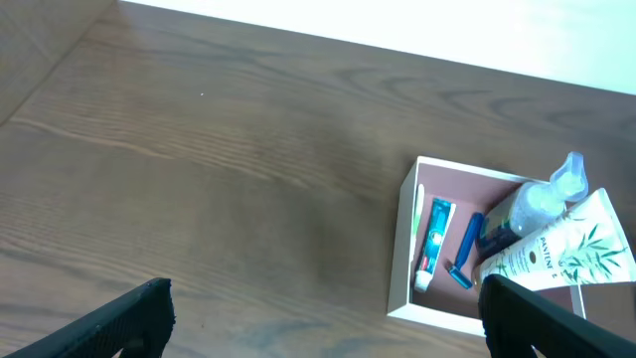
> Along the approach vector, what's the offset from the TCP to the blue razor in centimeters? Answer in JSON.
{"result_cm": 32.3}
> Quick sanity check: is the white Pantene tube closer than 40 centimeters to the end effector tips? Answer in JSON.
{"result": true}
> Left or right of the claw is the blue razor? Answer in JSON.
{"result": "right"}
